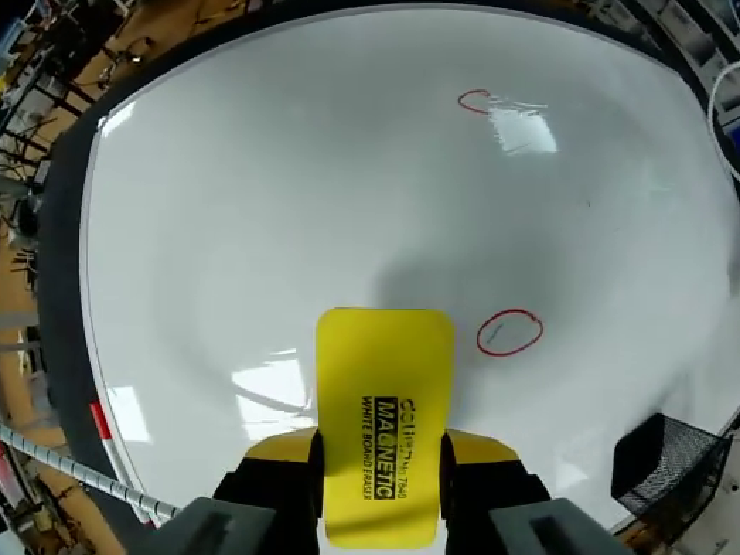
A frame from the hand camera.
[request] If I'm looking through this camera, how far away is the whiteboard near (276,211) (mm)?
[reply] From the lens, the whiteboard near (276,211) is about 186 mm away.
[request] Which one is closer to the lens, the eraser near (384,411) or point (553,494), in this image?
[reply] Of the eraser near (384,411) and point (553,494), nearest the camera position is the eraser near (384,411).
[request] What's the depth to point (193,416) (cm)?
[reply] Seen from the camera, point (193,416) lies at a depth of 17.4 cm.
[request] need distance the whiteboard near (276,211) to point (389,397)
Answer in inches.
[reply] Measured in 3D, the distance from the whiteboard near (276,211) to point (389,397) is 5.6 in.
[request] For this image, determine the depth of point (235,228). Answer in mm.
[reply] Point (235,228) has a depth from the camera of 186 mm.
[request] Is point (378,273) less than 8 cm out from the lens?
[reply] no
